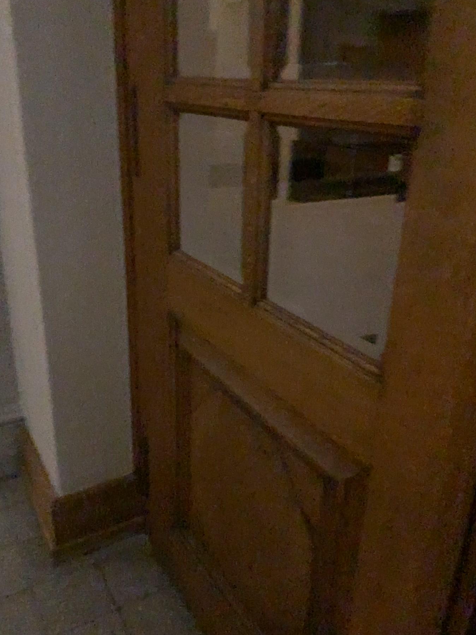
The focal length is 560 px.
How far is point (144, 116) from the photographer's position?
4.33ft

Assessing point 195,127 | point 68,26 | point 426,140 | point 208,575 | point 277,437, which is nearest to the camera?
point 426,140

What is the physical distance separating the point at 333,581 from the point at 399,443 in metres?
0.37

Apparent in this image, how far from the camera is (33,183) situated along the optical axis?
1415mm

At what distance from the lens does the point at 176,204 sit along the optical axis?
4.63ft

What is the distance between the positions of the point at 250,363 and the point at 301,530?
32cm

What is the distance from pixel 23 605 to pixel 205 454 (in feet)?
2.61

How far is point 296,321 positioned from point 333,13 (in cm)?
193

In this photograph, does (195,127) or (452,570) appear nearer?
(452,570)

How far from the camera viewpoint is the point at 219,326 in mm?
1185

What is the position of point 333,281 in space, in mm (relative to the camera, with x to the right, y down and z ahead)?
(471, -178, 2764)

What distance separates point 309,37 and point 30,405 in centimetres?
185

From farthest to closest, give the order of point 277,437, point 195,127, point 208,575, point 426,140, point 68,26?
point 195,127 → point 208,575 → point 68,26 → point 277,437 → point 426,140

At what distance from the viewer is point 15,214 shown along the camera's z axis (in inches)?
67.5

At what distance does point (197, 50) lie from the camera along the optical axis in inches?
59.6

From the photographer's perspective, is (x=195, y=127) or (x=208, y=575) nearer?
(x=208, y=575)

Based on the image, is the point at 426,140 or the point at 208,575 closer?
the point at 426,140

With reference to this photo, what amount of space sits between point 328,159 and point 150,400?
147cm

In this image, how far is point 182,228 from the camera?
5.63ft

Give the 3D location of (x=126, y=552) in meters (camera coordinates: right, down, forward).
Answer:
(-0.36, 0.77, 1.85)

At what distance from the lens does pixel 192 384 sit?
1.38m

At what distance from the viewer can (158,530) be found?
1774 mm

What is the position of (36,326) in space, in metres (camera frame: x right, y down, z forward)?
(-0.60, 0.03, 1.68)
